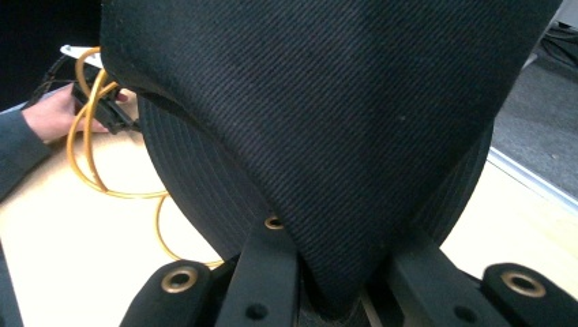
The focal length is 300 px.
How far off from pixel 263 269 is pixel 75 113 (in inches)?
19.52

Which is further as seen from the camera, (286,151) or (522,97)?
(522,97)

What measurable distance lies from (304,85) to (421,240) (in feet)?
0.155

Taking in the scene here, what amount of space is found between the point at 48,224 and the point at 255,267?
0.480 meters

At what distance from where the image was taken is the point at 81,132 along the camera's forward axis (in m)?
0.497

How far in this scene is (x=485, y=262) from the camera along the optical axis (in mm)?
361

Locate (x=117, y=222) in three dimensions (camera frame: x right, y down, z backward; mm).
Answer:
(-237, 83, -409)

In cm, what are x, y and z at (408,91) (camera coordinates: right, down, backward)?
(2.5, -1.5, -6.1)

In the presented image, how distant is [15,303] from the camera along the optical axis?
38.2 centimetres

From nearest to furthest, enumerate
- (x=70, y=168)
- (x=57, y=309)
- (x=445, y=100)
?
(x=445, y=100) → (x=57, y=309) → (x=70, y=168)

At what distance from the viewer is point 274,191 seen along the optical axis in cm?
6.7

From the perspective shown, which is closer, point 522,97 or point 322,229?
point 322,229

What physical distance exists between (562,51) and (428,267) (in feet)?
7.061

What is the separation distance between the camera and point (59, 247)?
0.391 meters

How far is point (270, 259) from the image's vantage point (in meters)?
0.066

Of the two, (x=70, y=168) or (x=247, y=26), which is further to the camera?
(x=70, y=168)

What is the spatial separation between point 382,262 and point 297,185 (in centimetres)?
2.9

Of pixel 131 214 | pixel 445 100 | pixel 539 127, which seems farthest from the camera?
pixel 539 127

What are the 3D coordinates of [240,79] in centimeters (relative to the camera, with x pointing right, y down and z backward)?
(-1.0, -1.8, -6.5)

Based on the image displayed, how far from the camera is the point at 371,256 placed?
69 mm

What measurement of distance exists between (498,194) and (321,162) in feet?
1.480

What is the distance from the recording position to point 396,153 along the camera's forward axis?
63mm

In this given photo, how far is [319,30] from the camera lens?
60 millimetres
